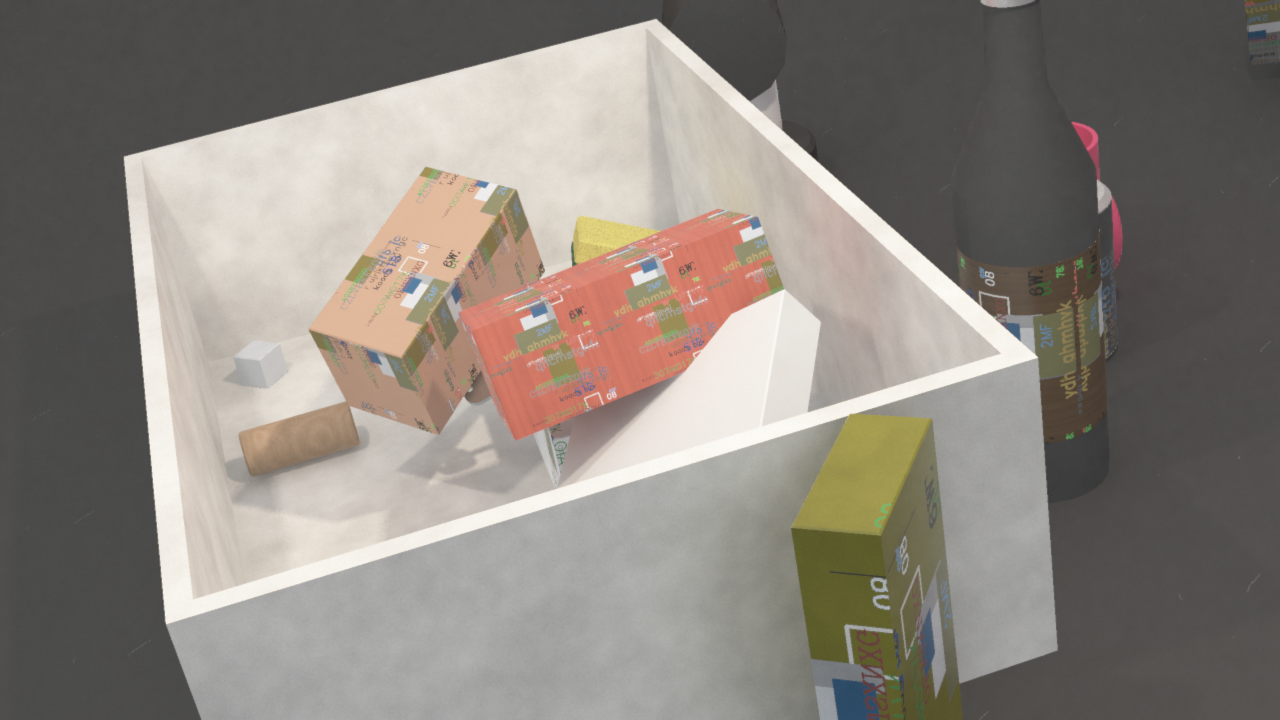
Find the distance between the cube at x=260, y=364 and the camera. Tell me briefly.
Answer:
49.5 in.
Find the distance between the surface at x=688, y=442 and the camera. Tell me briefly.
Answer:
34.9 in.
Find the distance between the box at x=617, y=319 and the camera. Tell me briefly.
Answer:
36.2 in.
Find the distance between the cylinder at x=298, y=438 and the camera. Tell me briefly.
Answer:
45.2 in.
Find the distance between the surface at x=1226, y=145 and the camera. Tell me briefly.
Answer:
53.5 in.
Find the distance between the surface at x=70, y=481 and the camera. Tell me briefly.
Answer:
47.3 in.
Kindly provide the distance between the cylinder at x=298, y=438 and the box at x=617, y=319. Answer in a sentence.
Answer:
That's roughly 12.6 in.
